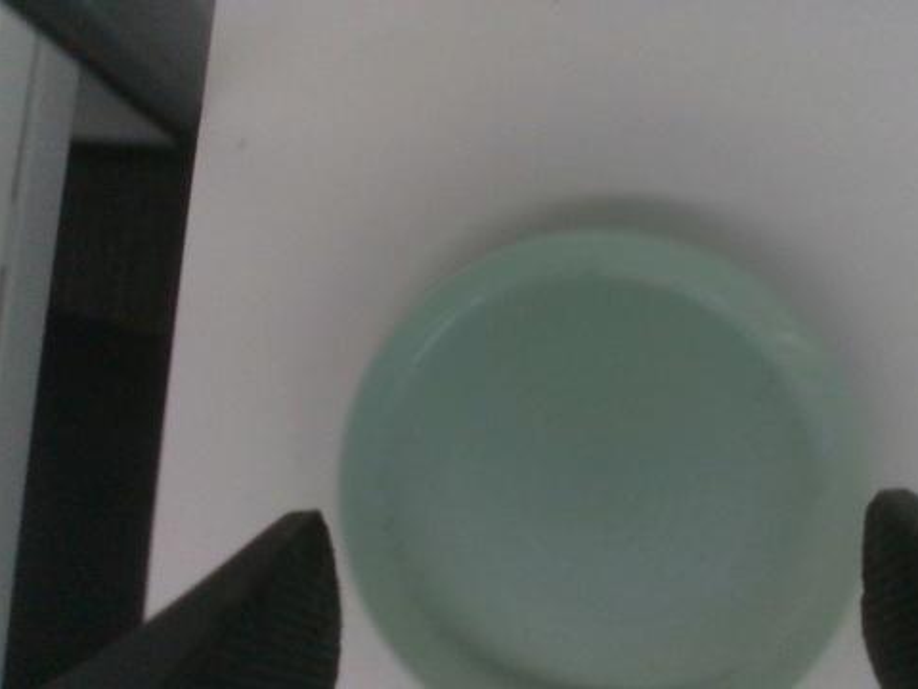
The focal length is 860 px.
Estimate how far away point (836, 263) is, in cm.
32.5
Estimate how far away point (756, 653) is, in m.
0.302
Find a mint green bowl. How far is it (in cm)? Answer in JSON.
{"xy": [599, 460], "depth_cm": 31.6}
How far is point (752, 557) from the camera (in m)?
0.309
